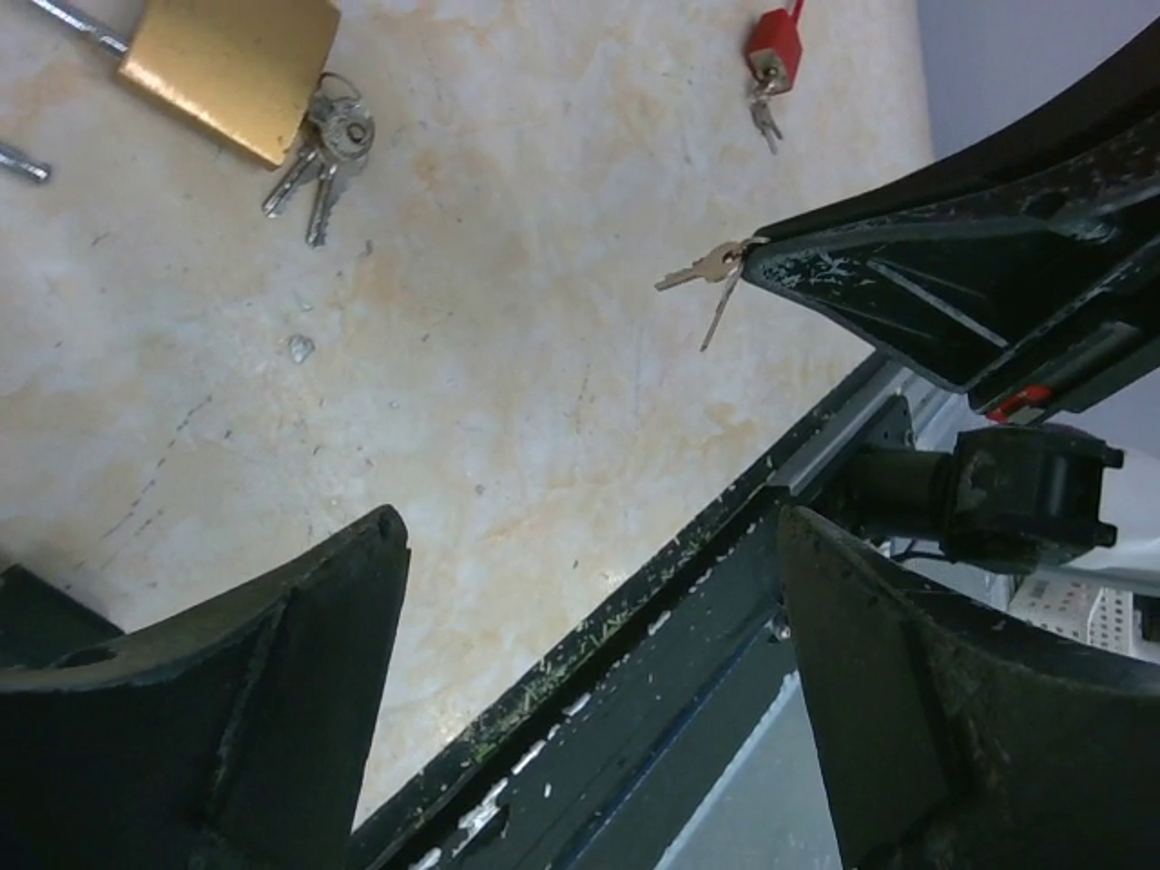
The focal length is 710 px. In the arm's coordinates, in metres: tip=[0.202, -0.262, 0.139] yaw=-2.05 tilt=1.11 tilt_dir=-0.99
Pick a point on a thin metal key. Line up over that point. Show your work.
Thin metal key: at (722, 263)
Spot straight below the gripper: (336, 499)
Gap right in the picture ≈ 0.078 m
Gap up in the picture ≈ 0.075 m
Picture right, in the arm's axes = (cos(yaw), sin(yaw)) = (cos(-2.05), sin(-2.05)) = (-0.461, -0.887)
Picture up, in the arm's axes = (-sin(yaw), cos(yaw)) = (0.887, -0.461)
Move = gap right × picture right + gap up × picture up = 0.078 × (-0.461, -0.887) + 0.075 × (0.887, -0.461) = (0.031, -0.104) m
Target = tip + move = (0.202, -0.262) + (0.031, -0.104) = (0.233, -0.366) m
Distance to move = √(0.031² + (-0.104)²) = 0.109 m
Lined up before the move (within 0.02 m)? 0.109 ≥ 0.02, so no
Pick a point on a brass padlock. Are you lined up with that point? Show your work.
Brass padlock: at (236, 64)
Spot straight below the gripper: (336, 499)
Gap right in the picture ≈ -0.041 m
Gap up in the picture ≈ 0.126 m
Picture right, in the arm's axes = (cos(yaw), sin(yaw)) = (cos(-2.05), sin(-2.05)) = (-0.461, -0.887)
Picture up, in the arm's axes = (-sin(yaw), cos(yaw)) = (0.887, -0.461)
Move = gap right × picture right + gap up × picture up = -0.041 × (-0.461, -0.887) + 0.126 × (0.887, -0.461) = (0.131, -0.022) m
Target = tip + move = (0.202, -0.262) + (0.131, -0.022) = (0.333, -0.284) m
Distance to move = √(0.131² + (-0.022)²) = 0.133 m
Lined up (within 0.02 m)? 0.133 ≥ 0.02, so no
